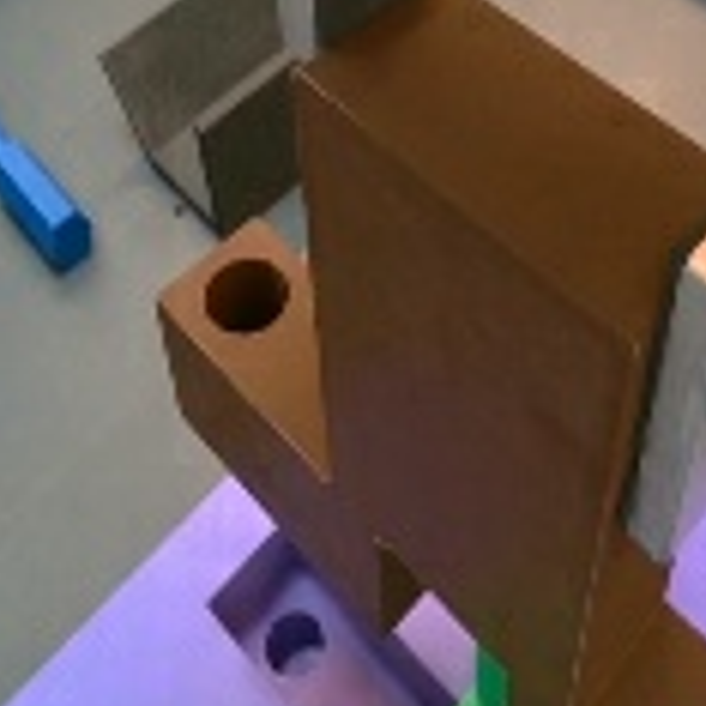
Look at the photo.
Measured from the camera, the closer of the spot at (407, 69) and the spot at (690, 244) is the spot at (690, 244).
In camera coordinates, the spot at (672, 612) has a depth of 0.177 meters.
The spot at (208, 316) appears at a camera distance of 0.231 meters.
From the viewpoint of this photo, the spot at (15, 171) is 0.455 meters away.
The spot at (702, 473) appears at a camera distance of 0.126 meters.
